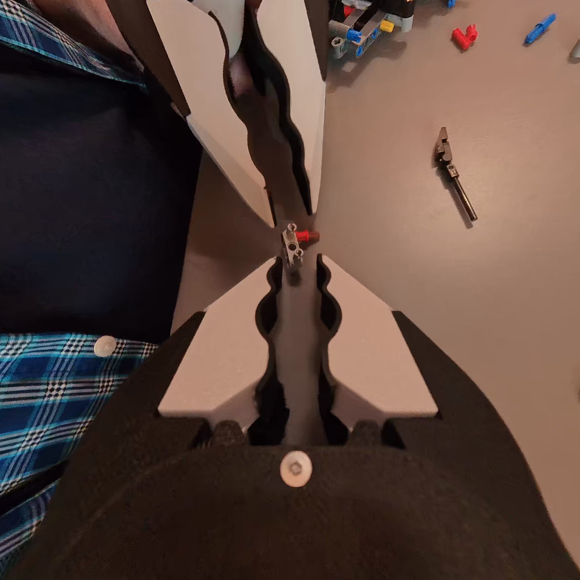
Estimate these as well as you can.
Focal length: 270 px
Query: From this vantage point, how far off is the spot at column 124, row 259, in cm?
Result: 15.6cm.
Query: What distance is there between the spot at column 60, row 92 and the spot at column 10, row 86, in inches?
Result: 0.9in.
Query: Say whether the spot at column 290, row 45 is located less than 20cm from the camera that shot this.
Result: Yes.
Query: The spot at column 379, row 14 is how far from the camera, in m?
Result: 0.168m.
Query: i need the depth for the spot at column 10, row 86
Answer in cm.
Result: 12.1cm.
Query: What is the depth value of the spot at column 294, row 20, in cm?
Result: 12.1cm.
